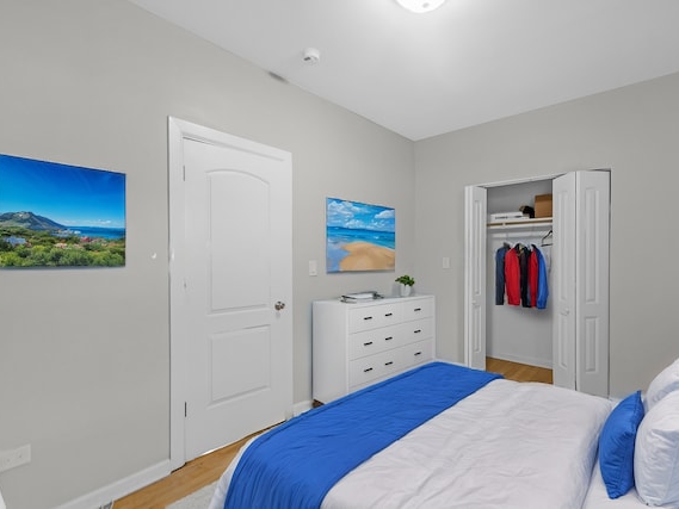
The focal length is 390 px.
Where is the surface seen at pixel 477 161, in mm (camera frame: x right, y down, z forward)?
(1425, -961, 4041)

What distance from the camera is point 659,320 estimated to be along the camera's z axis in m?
3.07

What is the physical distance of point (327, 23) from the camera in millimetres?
2297

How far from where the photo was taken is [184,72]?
2343 millimetres

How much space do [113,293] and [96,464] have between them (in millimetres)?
873

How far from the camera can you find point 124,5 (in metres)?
2.07

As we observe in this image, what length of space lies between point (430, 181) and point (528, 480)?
3525mm

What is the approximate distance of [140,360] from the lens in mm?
2120

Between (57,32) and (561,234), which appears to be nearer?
(57,32)

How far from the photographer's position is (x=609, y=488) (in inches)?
48.3

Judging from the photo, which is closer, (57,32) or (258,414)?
(57,32)

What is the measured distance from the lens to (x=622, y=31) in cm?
244

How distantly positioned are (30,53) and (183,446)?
223cm

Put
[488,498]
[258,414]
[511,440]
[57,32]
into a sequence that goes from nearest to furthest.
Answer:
[488,498]
[511,440]
[57,32]
[258,414]

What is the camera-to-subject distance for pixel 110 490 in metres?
1.99

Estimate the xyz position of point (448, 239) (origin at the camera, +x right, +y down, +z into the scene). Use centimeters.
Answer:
(117, -17, 421)

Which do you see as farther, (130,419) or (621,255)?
(621,255)

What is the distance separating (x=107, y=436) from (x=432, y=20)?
294cm

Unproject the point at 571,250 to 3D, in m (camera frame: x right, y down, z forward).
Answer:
(1.95, -0.03, 3.33)

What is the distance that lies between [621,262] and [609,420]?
226 centimetres

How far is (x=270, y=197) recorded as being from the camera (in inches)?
113

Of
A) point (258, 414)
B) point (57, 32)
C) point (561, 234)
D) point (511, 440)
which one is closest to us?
point (511, 440)

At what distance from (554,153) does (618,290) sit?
1.31 metres
